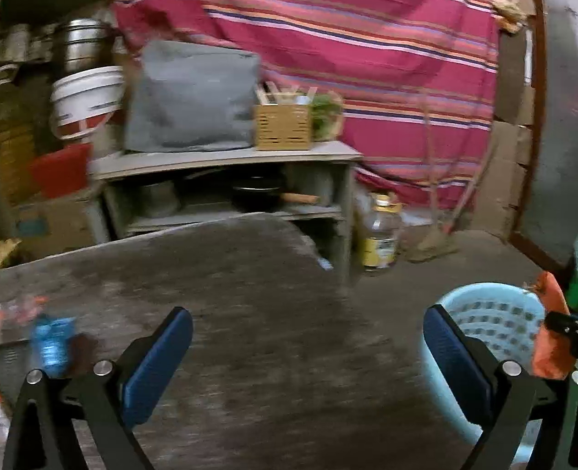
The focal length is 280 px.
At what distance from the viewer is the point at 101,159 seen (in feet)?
2.69

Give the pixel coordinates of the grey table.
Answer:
[261,304]

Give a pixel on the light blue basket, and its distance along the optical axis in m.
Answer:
(489, 319), 0.314 m

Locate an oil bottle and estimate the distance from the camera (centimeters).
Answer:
[379,231], 109.4 centimeters

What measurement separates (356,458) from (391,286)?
3.278 feet

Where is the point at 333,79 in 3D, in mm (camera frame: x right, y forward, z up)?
(172, 1001, 622)

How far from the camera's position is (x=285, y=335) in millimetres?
270

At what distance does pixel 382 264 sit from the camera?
1129 mm

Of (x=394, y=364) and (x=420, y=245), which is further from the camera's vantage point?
(x=420, y=245)

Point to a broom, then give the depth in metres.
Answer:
(438,240), 1.263 metres

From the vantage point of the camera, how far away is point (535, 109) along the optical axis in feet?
3.15

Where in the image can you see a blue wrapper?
(50, 341)

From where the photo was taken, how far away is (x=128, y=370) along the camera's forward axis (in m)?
0.07

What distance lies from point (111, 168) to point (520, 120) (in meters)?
1.91

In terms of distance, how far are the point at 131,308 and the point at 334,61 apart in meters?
1.08

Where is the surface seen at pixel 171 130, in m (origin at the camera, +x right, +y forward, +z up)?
(-0.368, 0.781, 0.318)

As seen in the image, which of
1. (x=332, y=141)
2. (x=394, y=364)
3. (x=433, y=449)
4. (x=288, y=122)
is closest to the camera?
(x=433, y=449)

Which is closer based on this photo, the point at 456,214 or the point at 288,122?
the point at 288,122

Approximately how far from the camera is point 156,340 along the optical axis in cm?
8.3

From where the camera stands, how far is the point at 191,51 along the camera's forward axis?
2.223 ft

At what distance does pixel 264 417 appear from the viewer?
7.59 inches

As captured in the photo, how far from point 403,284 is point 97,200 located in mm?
1139
